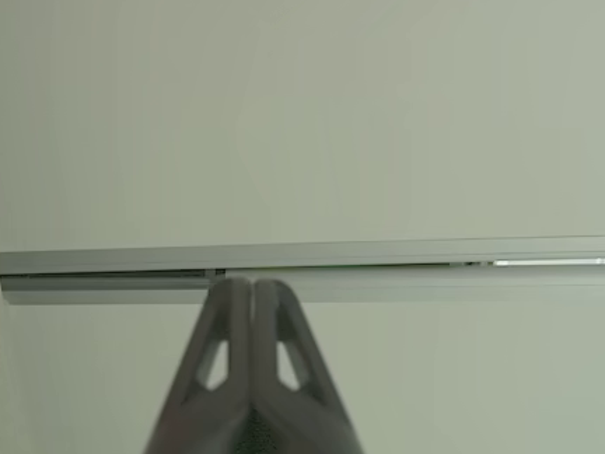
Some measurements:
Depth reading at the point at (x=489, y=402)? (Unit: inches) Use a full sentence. As far as I can tell, the point at (x=489, y=402) is 32.4 in from the camera.
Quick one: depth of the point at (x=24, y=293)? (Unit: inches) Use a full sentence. The distance from the camera to the point at (x=24, y=293) is 28.9 in.
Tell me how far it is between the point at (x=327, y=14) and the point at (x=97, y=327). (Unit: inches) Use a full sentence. distance from the point at (x=327, y=14) to the point at (x=97, y=327) is roughly 16.5 in
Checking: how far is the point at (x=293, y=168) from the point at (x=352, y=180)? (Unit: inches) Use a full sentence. The distance from the point at (x=293, y=168) to the point at (x=352, y=180) is 2.4 in.
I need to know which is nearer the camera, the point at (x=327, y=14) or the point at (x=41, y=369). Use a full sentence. The nearer to the camera, of the point at (x=327, y=14) and the point at (x=41, y=369), is the point at (x=327, y=14).
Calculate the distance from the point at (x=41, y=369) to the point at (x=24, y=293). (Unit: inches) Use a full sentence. In the real scene, the point at (x=41, y=369) and the point at (x=24, y=293) are separated by 4.0 in, point to point.
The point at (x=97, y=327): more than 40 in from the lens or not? No.
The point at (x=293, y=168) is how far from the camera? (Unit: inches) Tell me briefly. The point at (x=293, y=168) is at a depth of 27.5 in.
